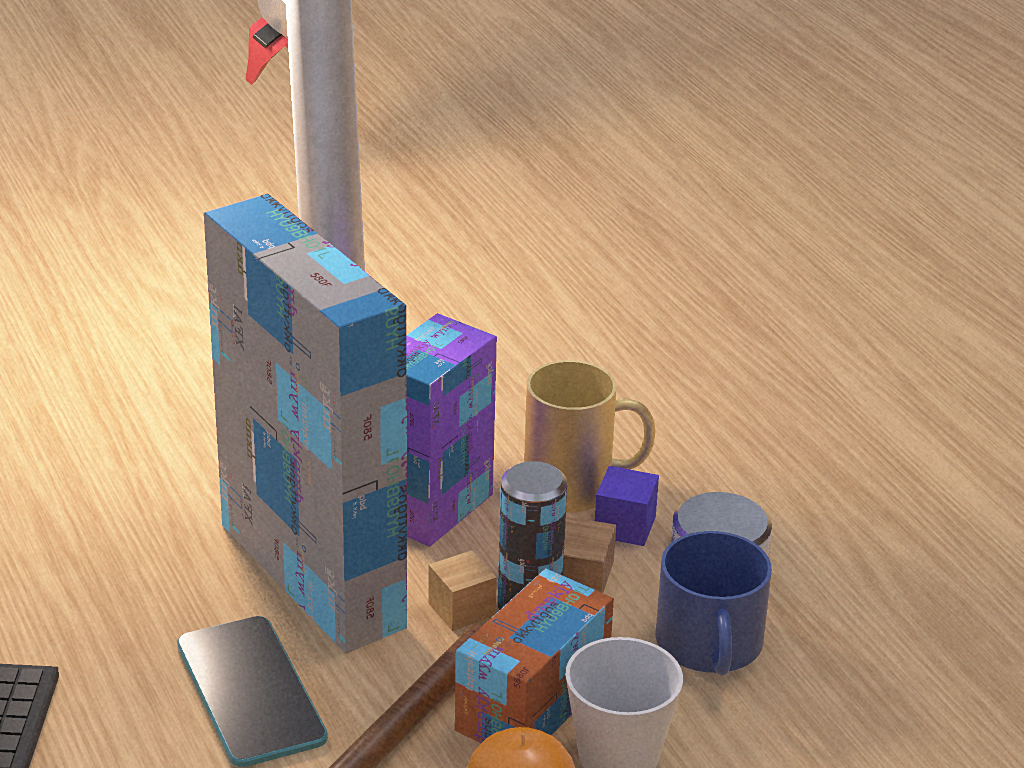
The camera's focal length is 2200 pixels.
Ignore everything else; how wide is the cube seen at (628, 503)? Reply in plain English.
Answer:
Probably around 0.05 m.
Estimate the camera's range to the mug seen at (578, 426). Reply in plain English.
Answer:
I'd say 1.89 m.
